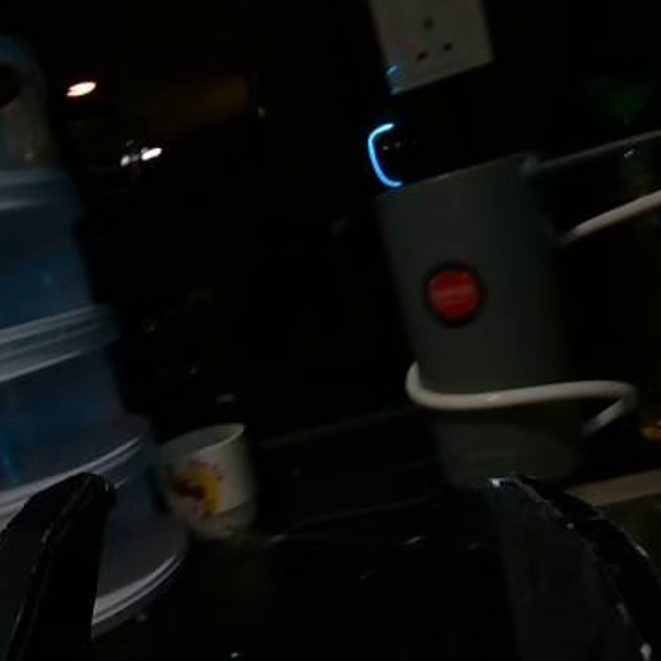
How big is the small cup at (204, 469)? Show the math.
True span ≈ 9.9 cm
Opposite edges: (197, 431), (218, 537)
Span in pixels = √((218 - 197)² + (537 - 431)²) = 108 px
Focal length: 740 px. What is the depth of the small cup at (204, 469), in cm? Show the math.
Depth = focal length · true span / span in pixels = 740 · 9.9 / 108 = 67.8 cm
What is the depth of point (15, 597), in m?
0.074
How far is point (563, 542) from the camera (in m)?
0.087
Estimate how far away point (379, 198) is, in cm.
53.9
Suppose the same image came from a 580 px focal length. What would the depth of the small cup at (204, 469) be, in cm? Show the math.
Depth = focal length · true span / span in pixels = 580 · 9.9 / 108 = 53.2 cm
